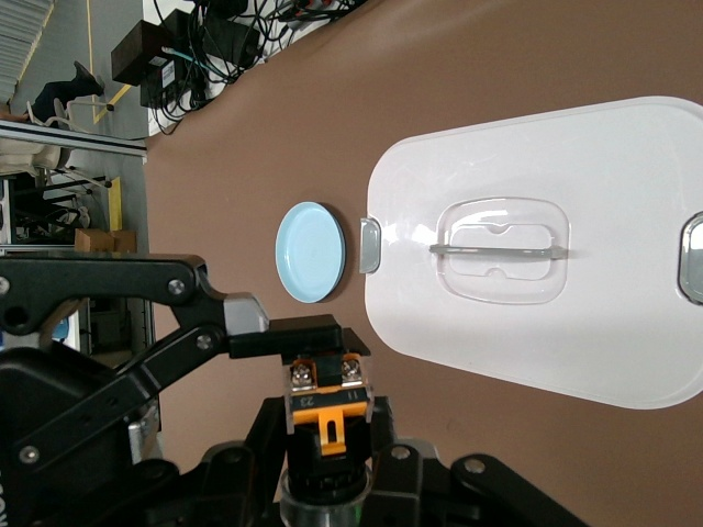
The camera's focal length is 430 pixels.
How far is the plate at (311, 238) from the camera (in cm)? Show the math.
Actual span ≈ 18.2 cm
Opposite edges: (310, 202), (310, 302)
Span in the image = 302 - 202 = 100 px
Distance from the camera = focal length × actual span / span in the image = 430 × 18.2 / 100 = 78.3 cm
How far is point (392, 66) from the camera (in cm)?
65.2
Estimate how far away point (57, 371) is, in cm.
13.4
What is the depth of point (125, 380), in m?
0.131
